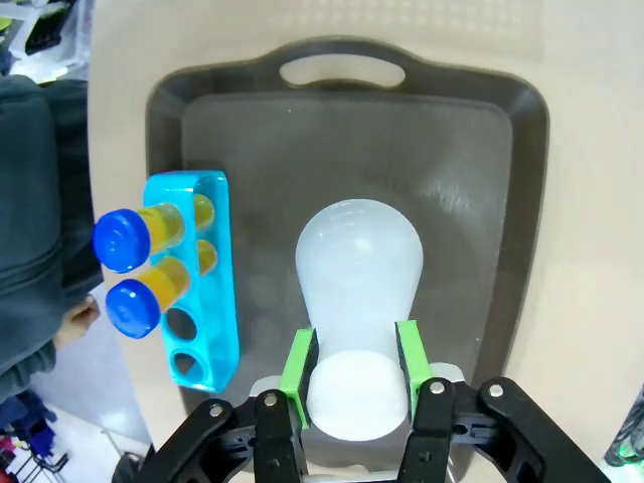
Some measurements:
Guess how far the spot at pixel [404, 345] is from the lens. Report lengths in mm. Close to 130 mm.
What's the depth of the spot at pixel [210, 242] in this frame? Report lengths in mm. Roughly 253 mm from the viewpoint.
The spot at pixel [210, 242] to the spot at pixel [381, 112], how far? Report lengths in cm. Estimated: 15.2 cm.
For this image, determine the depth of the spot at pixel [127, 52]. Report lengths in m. Somewhere near 0.251 m.
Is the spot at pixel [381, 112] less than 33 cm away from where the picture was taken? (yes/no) yes
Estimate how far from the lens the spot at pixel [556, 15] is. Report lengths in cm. I'd estimate 19.9 cm.
